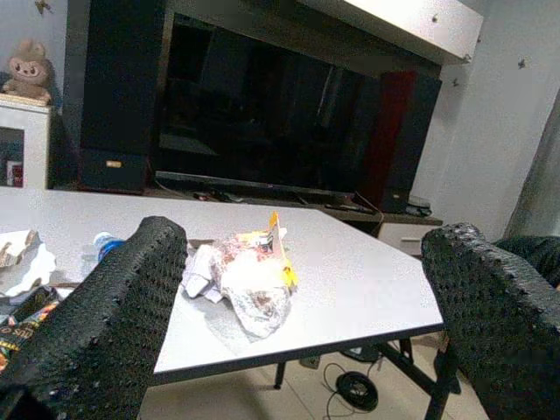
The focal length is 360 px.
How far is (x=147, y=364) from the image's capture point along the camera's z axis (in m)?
0.075

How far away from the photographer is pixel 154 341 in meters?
0.079

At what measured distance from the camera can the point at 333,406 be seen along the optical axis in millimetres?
1238

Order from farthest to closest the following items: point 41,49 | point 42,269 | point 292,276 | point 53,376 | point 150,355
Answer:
point 41,49 → point 292,276 → point 42,269 → point 150,355 → point 53,376

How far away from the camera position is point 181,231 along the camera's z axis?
0.095 meters

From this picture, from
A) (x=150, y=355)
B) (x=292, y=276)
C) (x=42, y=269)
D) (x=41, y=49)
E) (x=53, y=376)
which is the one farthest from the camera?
(x=41, y=49)

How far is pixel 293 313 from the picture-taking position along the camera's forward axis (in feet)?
1.666

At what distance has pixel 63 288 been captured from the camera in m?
0.410

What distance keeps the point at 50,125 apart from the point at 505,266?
4.510 feet

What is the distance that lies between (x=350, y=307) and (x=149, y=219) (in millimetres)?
519

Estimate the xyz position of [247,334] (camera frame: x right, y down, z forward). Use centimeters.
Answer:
(-4.1, 16.1, 43.6)

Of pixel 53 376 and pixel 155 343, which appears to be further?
pixel 155 343

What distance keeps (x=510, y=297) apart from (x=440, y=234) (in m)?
0.028

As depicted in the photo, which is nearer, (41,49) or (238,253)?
(238,253)

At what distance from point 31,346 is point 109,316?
0.037 ft

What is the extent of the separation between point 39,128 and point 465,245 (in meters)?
1.345

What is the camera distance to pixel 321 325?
1.606ft

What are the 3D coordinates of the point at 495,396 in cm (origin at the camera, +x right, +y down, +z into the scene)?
(4.4, 3.9, 7.2)

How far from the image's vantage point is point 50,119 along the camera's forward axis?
45.23 inches

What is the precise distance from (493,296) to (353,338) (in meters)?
0.437

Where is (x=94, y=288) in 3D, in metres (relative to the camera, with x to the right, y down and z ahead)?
(-0.034, 0.015, 0.065)

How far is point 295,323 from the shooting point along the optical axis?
482 mm

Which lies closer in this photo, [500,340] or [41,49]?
[500,340]
